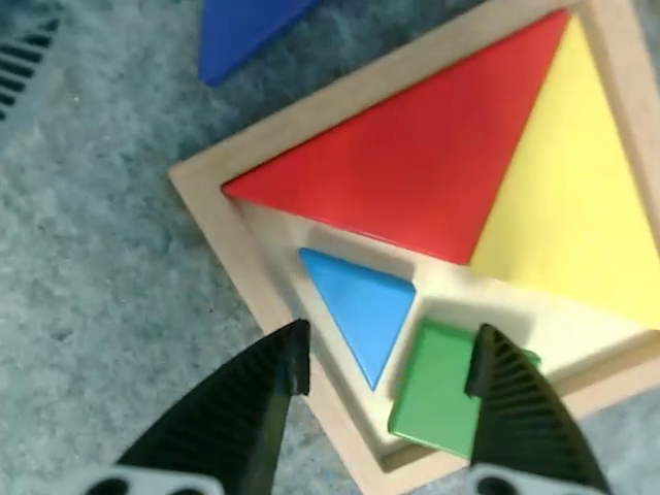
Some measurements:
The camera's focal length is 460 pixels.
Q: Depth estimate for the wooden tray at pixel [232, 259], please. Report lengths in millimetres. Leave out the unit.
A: 128
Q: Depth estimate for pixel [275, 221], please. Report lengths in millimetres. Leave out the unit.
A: 128
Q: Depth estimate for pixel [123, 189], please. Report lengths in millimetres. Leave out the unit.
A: 128
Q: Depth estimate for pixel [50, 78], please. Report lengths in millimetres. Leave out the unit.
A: 119
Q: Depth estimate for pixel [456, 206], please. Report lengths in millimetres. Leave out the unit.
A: 124
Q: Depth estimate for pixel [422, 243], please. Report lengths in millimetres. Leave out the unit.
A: 126
